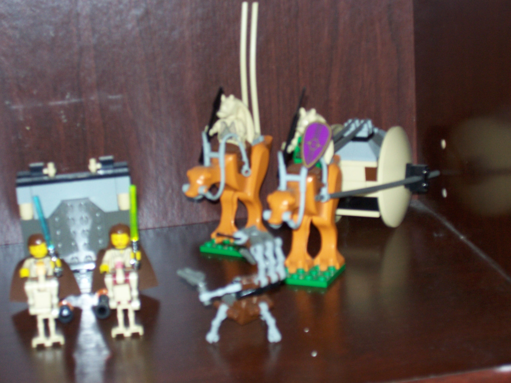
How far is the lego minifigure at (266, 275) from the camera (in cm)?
61.6
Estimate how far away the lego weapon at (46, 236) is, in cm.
64.7
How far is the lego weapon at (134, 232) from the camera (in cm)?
65.4
